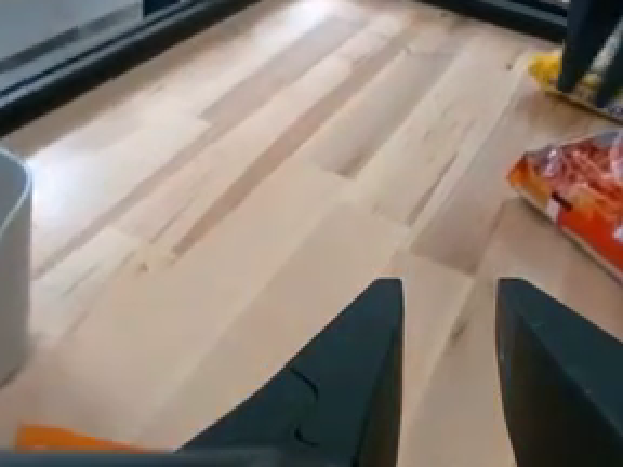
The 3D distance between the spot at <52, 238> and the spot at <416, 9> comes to forty-five centimetres.
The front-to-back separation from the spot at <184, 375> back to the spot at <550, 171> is ten centimetres.
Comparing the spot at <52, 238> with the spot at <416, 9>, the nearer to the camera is the spot at <52, 238>.
